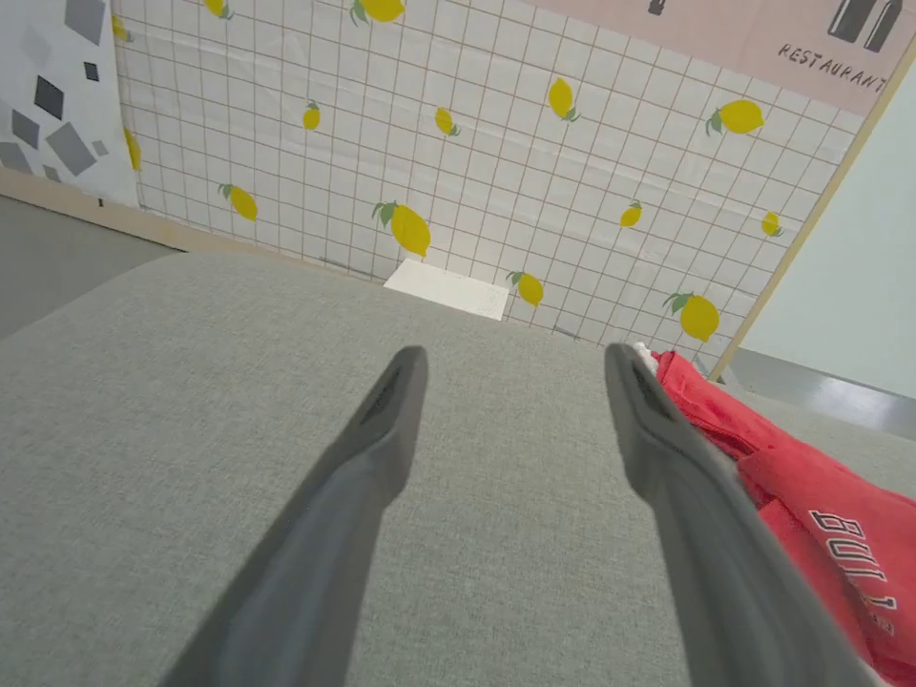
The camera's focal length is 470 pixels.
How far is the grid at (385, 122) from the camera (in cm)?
83.1
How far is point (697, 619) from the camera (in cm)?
7.3
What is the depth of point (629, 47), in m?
0.713
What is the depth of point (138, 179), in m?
0.944
